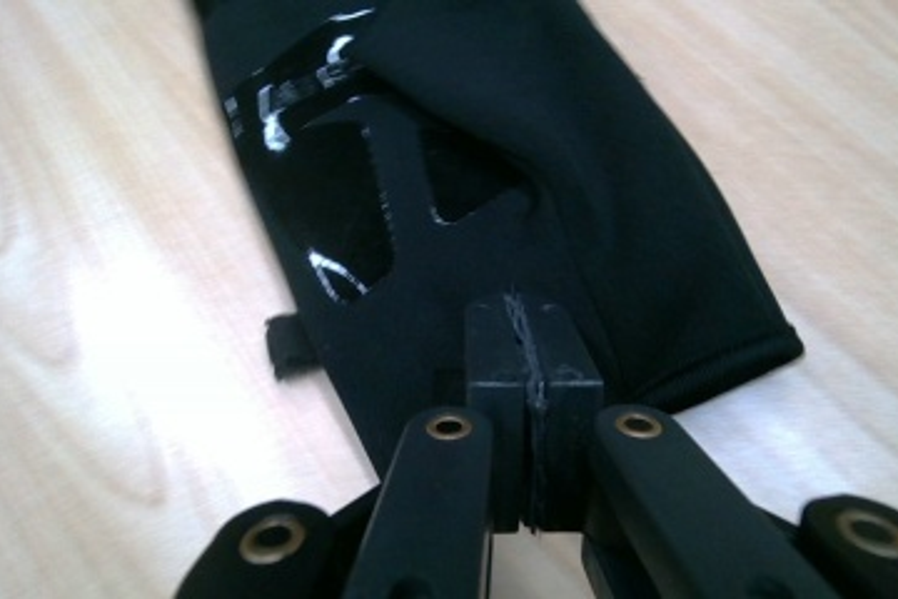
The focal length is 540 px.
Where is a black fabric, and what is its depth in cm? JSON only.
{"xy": [597, 230], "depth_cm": 11.8}
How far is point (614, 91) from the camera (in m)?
0.133
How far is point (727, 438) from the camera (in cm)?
11.4
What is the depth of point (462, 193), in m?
0.126
